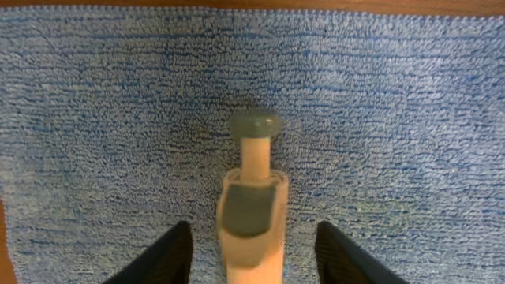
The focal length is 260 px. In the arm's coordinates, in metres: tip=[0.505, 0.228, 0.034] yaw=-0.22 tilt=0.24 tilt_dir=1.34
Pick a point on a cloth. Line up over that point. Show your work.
Cloth: pixel (129, 80)
Going straight down, the gripper lands at: (248, 228)
Gap right in the picture ≈ -0.059 m
Gap up in the picture ≈ 0.058 m
Picture right, in the arm's axes = (cos(yaw), sin(yaw)) = (cos(-0.22), sin(-0.22)) = (0.976, -0.218)
Picture up, in the arm's axes = (-sin(yaw), cos(yaw)) = (0.218, 0.976)
Move = gap right · picture right + gap up · picture up = -0.059 · (0.976, -0.218) + 0.058 · (0.218, 0.976) = (-0.045, 0.069) m
New position = tip + move = (0.505, 0.228) + (-0.045, 0.069) = (0.460, 0.297) m
Length of the move = √((-0.045)² + 0.069²) = 0.082 m
Lined up already (within 0.02 m)? 0.082 ≥ 0.02, so no
